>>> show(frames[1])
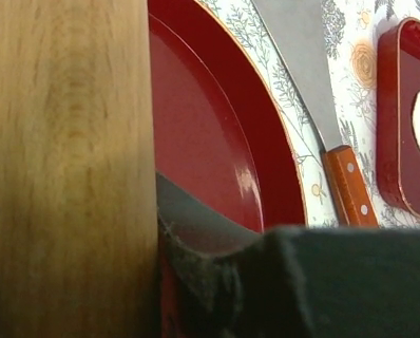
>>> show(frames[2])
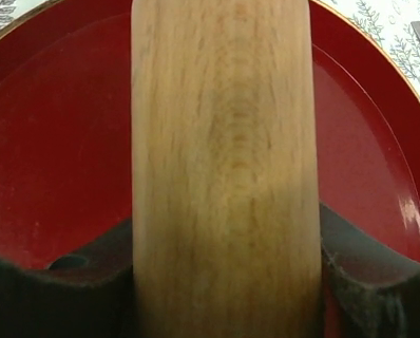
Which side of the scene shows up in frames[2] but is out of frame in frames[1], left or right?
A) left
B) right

A

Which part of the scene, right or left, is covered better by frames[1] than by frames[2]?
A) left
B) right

B

